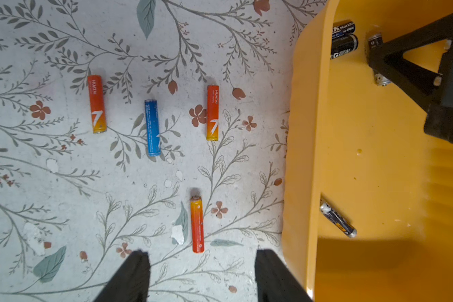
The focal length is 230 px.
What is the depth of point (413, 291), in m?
0.201
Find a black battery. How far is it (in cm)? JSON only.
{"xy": [374, 41], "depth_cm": 20.2}
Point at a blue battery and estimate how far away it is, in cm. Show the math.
Position in the image: (153, 127)
Edges: (150, 100), (154, 156)
Size in pixels = √((154 - 150)² + (156 - 100)²) = 56 px
True size ≈ 4.3 cm
Distance from the camera = focal length · true size / size in pixels = 230 · 4.3 / 56 = 17.7 cm
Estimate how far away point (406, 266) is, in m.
0.212
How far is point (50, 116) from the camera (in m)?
0.187
